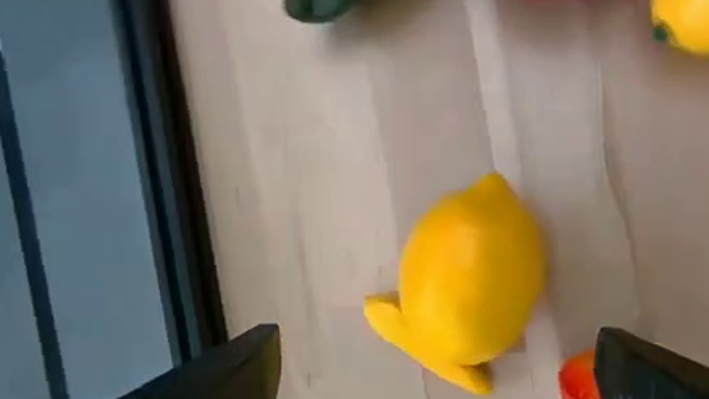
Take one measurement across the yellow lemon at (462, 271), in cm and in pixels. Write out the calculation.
Real span ≈ 5.2 cm
Opposite edges: (410, 236), (528, 316)
Apparent span = √((528 - 410)² + (316 - 236)²) = 143 px
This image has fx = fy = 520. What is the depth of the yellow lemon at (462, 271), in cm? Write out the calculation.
Distance = focal length × real span / apparent span = 520 × 5.2 / 143 = 18.9 cm
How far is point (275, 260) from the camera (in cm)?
26.2
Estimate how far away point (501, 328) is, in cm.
18.5
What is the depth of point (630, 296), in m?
0.207
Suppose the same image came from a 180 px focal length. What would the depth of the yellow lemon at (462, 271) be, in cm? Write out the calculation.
Distance = focal length × real span / apparent span = 180 × 5.2 / 143 = 6.5 cm
